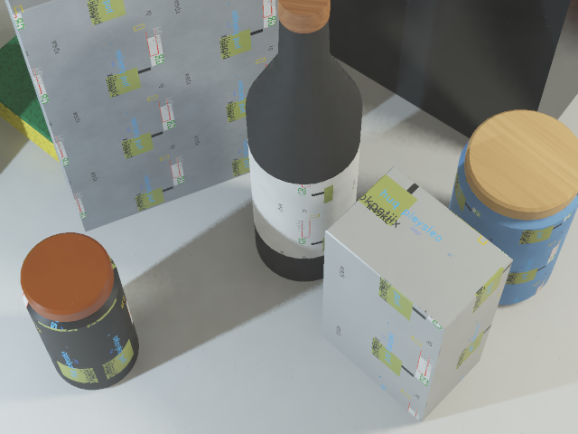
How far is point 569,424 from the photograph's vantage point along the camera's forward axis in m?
0.90

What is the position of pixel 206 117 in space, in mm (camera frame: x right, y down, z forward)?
(-60, -72, 908)

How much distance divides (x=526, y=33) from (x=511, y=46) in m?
0.02

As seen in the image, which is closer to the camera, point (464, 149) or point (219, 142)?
point (464, 149)

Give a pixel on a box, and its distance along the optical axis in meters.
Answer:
(409, 291), 0.764 meters

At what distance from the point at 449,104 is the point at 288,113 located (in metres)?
0.26

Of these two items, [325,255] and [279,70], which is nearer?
[279,70]

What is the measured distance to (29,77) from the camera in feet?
3.29

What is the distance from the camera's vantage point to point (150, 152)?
0.92m

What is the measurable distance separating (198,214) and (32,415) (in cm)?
20.0

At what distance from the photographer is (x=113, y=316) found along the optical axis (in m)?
0.83

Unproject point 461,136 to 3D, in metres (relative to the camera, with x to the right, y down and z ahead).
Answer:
(0.139, -0.065, 1.015)

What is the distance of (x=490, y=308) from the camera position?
2.699ft

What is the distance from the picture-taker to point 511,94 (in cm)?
93.1

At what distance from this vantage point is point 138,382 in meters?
0.92

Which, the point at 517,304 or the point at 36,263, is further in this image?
the point at 517,304

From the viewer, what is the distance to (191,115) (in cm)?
89.8

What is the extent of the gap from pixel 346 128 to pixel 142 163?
198 millimetres
